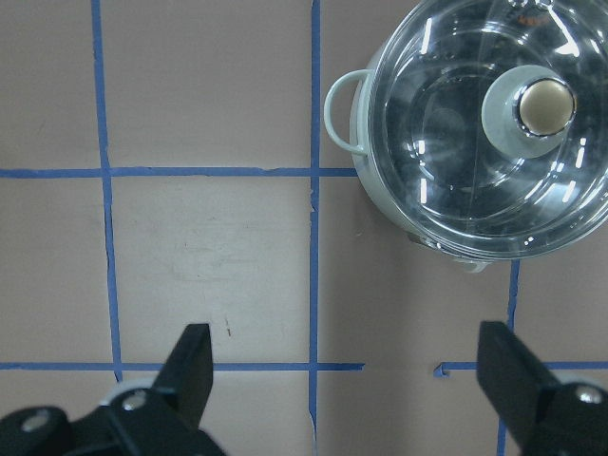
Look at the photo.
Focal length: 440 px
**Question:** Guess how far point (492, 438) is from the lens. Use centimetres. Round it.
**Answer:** 56

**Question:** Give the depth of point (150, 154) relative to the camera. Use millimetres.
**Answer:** 504

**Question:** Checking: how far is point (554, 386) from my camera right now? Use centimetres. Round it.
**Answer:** 11

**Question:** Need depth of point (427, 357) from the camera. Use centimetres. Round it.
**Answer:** 54

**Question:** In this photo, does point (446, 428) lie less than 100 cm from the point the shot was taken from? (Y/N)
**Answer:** Y

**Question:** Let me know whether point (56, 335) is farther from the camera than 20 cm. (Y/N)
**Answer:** Y

